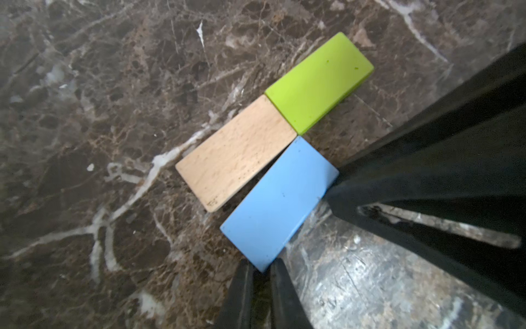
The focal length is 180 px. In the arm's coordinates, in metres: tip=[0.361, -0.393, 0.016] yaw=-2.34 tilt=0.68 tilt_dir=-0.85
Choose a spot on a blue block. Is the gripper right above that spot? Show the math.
Blue block: at (267, 217)
Going straight down, the gripper lands at: (260, 268)
Error right in the picture: about 0.003 m
Error up in the picture: about 0.025 m
Picture right, in the arm's axes = (cos(yaw), sin(yaw)) = (cos(-2.34), sin(-2.34)) = (-0.696, -0.718)
Picture up, in the arm's axes = (-sin(yaw), cos(yaw)) = (0.718, -0.696)
Move = error right * picture right + error up * picture up = 0.003 * (-0.696, -0.718) + 0.025 * (0.718, -0.696) = (0.016, -0.020) m
Goal = tip + move = (0.361, -0.393) + (0.016, -0.020) = (0.377, -0.413) m
Distance to move = sqrt(0.016^2 + (-0.020)^2) = 0.026 m
Lined up (within 0.02 m)? 0.026 >= 0.02, so no
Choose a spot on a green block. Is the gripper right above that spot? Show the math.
Green block: at (309, 90)
Going straight down, the gripper lands at: (260, 268)
Error right in the picture: about 0.026 m
Error up in the picture: about 0.088 m
Picture right, in the arm's axes = (cos(yaw), sin(yaw)) = (cos(-2.34), sin(-2.34)) = (-0.696, -0.718)
Picture up, in the arm's axes = (-sin(yaw), cos(yaw)) = (0.718, -0.696)
Move = error right * picture right + error up * picture up = 0.026 * (-0.696, -0.718) + 0.088 * (0.718, -0.696) = (0.045, -0.080) m
Goal = tip + move = (0.361, -0.393) + (0.045, -0.080) = (0.406, -0.473) m
Distance to move = sqrt(0.045^2 + (-0.080)^2) = 0.092 m
Lined up (within 0.02 m)? 0.092 >= 0.02, so no
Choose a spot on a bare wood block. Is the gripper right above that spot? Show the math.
Bare wood block: at (231, 156)
Going straight down, the gripper lands at: (260, 268)
Error right in the picture: about -0.016 m
Error up in the picture: about 0.053 m
Picture right, in the arm's axes = (cos(yaw), sin(yaw)) = (cos(-2.34), sin(-2.34)) = (-0.696, -0.718)
Picture up, in the arm's axes = (-sin(yaw), cos(yaw)) = (0.718, -0.696)
Move = error right * picture right + error up * picture up = -0.016 * (-0.696, -0.718) + 0.053 * (0.718, -0.696) = (0.049, -0.025) m
Goal = tip + move = (0.361, -0.393) + (0.049, -0.025) = (0.410, -0.418) m
Distance to move = sqrt(0.049^2 + (-0.025)^2) = 0.055 m
Lined up (within 0.02 m)? 0.055 >= 0.02, so no
